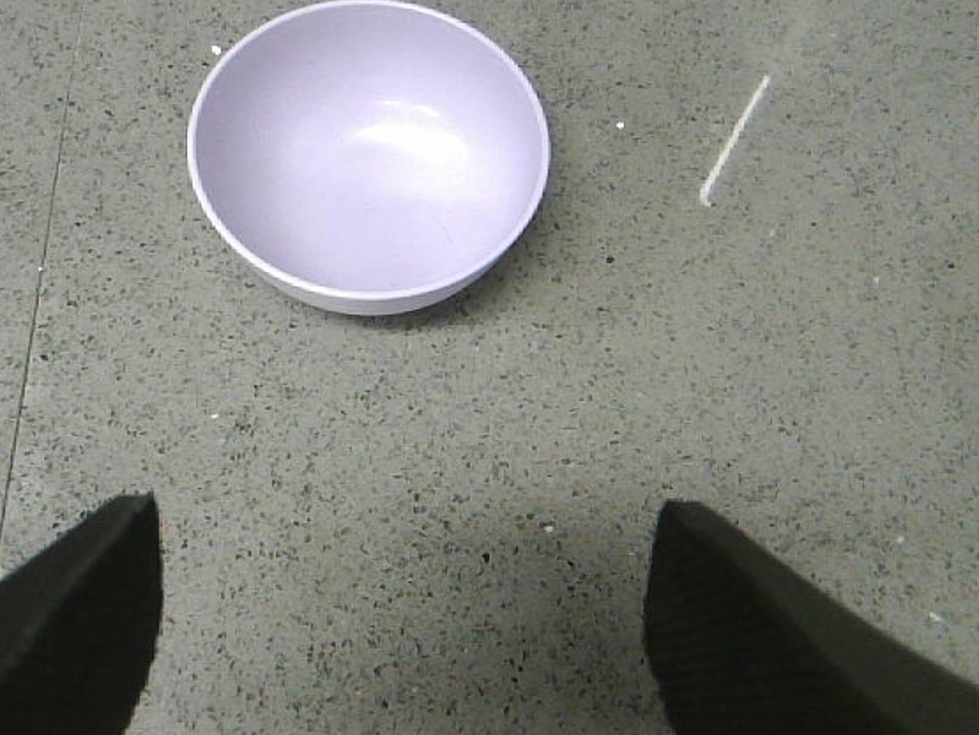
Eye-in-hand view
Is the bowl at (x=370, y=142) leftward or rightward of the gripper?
Relative to my fingers, the bowl at (x=370, y=142) is on my left.
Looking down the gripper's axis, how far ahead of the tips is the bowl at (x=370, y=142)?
The axial distance from the jaws to the bowl at (x=370, y=142) is 28 cm.
